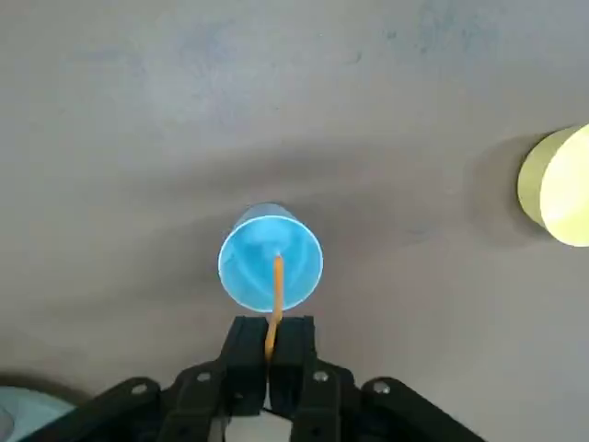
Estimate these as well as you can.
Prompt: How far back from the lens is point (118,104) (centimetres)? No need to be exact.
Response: ~29 cm

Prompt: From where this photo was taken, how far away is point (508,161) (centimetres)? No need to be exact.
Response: ~35 cm

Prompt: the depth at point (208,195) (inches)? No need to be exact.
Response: ~13 in

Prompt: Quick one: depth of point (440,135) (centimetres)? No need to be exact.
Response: ~33 cm

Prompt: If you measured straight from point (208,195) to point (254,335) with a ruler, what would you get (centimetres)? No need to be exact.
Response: ~21 cm

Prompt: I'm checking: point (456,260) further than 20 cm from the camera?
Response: yes

